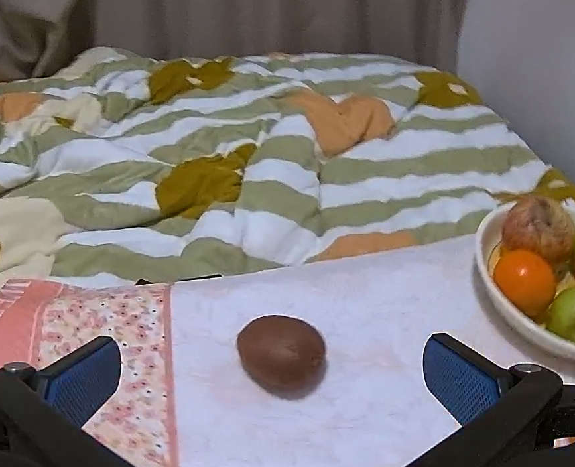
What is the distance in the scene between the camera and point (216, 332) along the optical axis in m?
0.376

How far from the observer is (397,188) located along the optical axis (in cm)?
86.3

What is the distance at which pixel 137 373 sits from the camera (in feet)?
1.124

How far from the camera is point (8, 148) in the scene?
860mm

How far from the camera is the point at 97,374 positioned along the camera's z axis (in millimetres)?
125

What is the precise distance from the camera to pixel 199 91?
1.134 metres

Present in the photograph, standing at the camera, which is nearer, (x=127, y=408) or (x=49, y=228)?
(x=127, y=408)

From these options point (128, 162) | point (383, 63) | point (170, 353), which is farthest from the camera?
point (383, 63)

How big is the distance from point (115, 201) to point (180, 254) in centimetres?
18.0

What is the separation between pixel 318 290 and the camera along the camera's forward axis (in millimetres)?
415

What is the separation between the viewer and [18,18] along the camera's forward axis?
1.078m

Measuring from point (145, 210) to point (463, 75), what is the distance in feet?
3.589

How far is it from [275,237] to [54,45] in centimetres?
92.4

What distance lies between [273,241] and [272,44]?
3.053ft

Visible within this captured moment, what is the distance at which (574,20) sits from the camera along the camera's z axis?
906 millimetres

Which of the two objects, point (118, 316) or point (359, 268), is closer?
point (118, 316)

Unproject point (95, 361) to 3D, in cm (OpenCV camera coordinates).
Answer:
(-5.2, 3.5, 12.4)

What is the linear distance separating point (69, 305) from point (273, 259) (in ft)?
1.125

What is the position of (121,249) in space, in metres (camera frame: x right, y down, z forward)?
(-0.247, 0.024, 0.710)

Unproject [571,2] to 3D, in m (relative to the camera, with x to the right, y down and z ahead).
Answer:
(0.647, -0.518, 0.899)

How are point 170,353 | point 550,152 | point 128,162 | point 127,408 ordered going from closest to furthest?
point 127,408, point 170,353, point 128,162, point 550,152

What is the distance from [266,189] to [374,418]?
0.481 meters
